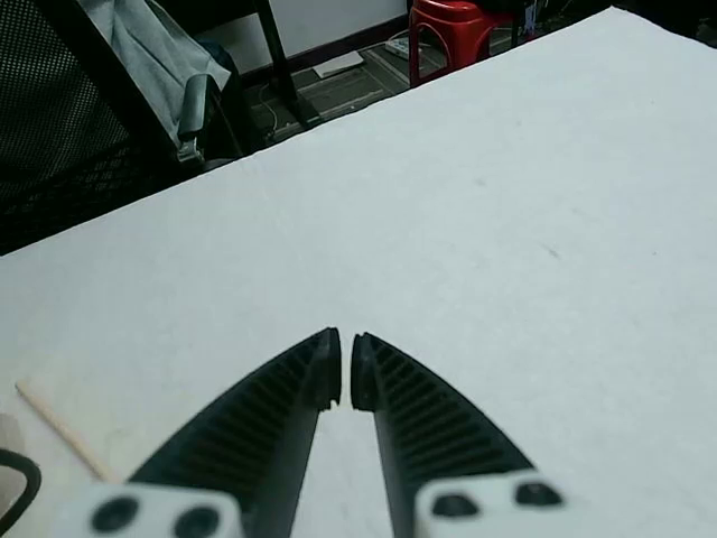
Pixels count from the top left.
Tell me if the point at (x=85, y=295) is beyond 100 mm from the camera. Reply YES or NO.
YES.
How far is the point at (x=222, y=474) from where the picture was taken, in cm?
8.7 cm.
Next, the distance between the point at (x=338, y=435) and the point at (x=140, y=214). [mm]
250 mm.
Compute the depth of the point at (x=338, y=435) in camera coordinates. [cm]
25.1 cm.
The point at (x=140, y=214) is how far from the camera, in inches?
15.5 in.
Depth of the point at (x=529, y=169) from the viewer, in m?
0.354 m.
